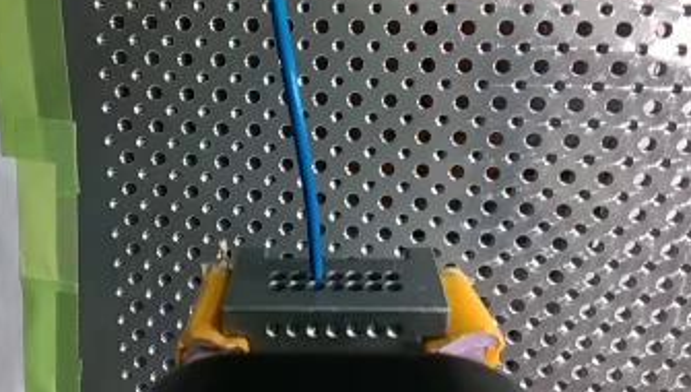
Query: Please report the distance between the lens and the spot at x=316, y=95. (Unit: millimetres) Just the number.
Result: 362
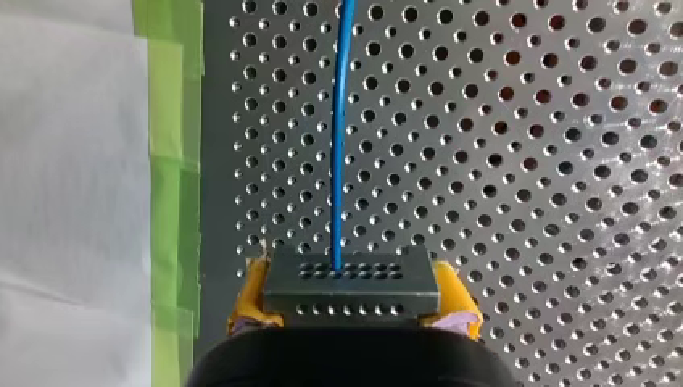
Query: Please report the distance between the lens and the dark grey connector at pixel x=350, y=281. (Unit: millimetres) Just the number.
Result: 115
